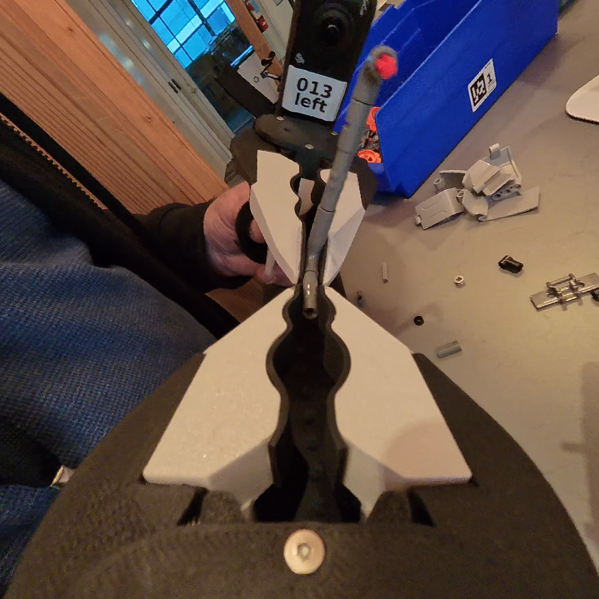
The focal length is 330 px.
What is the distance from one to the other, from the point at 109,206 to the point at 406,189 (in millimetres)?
296

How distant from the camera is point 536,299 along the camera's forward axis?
0.224 metres

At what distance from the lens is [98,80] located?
1.874ft

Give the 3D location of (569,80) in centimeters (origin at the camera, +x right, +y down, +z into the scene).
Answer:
(27.0, -21.6, 34.1)

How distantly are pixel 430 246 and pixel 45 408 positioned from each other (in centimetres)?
30.8

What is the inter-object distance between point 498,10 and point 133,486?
47.4 centimetres

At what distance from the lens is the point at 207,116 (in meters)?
5.179

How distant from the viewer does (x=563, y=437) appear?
171 mm

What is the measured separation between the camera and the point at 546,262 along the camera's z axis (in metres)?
0.239

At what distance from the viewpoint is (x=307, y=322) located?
1.059 feet

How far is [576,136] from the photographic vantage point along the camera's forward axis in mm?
293

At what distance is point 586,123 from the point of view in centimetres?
29.5

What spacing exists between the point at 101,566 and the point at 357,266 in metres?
0.337

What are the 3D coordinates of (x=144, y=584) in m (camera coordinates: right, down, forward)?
(-0.021, 0.039, 0.044)

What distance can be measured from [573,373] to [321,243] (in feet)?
0.549

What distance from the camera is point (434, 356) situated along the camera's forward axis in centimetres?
24.5

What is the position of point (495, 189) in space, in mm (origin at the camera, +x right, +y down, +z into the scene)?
(166, -91, 284)

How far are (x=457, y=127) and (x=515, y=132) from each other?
0.190ft
